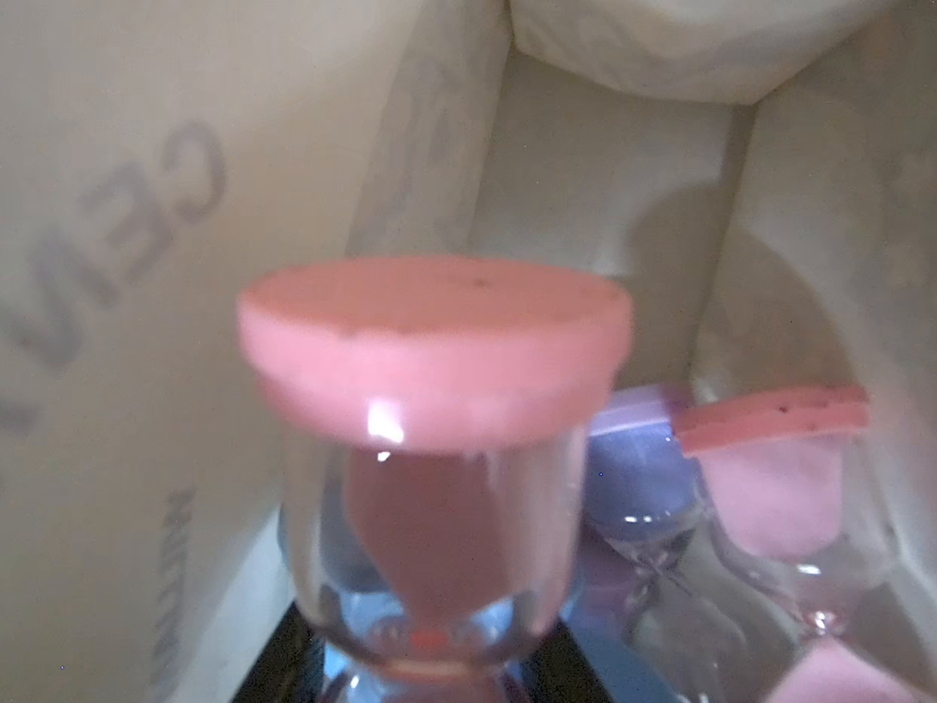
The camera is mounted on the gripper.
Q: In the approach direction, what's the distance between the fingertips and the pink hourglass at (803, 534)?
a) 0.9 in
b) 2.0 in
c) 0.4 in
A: a) 0.9 in
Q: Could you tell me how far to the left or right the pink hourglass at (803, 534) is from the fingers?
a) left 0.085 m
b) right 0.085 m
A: b) right 0.085 m
